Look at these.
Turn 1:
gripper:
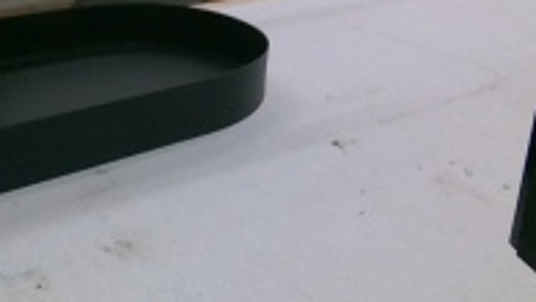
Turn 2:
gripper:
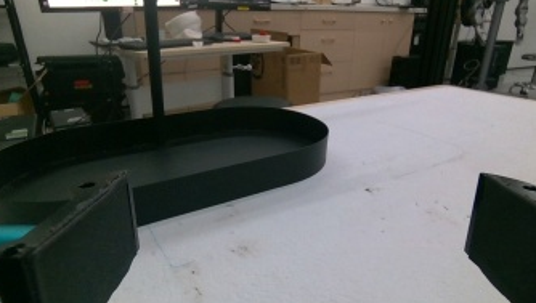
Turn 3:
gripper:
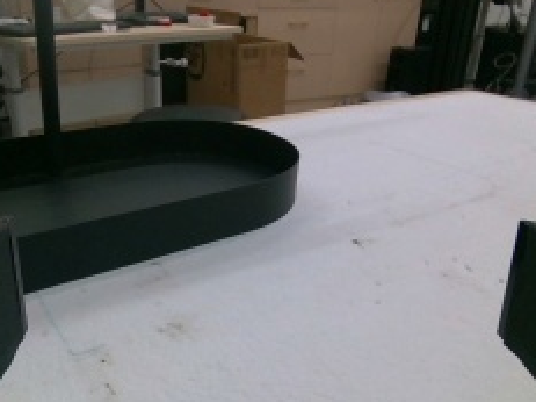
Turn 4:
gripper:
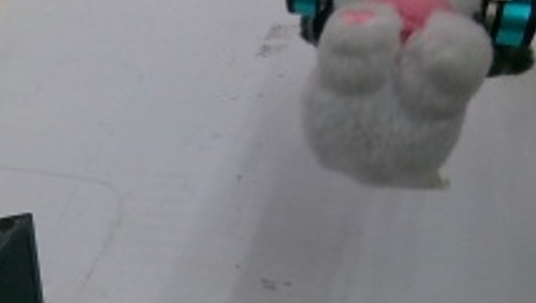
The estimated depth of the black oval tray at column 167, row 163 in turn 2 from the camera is 33.9cm.
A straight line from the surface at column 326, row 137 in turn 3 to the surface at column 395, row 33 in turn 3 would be 325.3cm long.
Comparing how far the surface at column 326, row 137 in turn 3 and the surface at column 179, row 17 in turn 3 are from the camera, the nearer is the surface at column 326, row 137 in turn 3.
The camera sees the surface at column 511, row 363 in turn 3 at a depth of 20.8cm.
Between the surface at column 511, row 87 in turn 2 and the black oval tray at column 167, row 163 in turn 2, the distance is 410.5cm.
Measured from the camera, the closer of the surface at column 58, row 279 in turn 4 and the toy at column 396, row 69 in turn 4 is the toy at column 396, row 69 in turn 4.
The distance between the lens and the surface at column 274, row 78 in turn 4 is 42.2cm.
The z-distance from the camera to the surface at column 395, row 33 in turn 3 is 347.5cm.
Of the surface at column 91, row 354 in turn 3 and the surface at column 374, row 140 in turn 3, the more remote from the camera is the surface at column 374, row 140 in turn 3.
